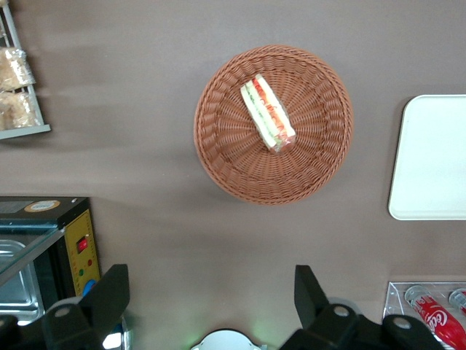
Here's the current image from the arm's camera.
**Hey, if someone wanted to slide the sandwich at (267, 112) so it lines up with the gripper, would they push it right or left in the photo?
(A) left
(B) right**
A

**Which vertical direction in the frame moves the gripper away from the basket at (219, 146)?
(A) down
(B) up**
A

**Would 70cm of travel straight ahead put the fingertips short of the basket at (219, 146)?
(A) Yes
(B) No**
B

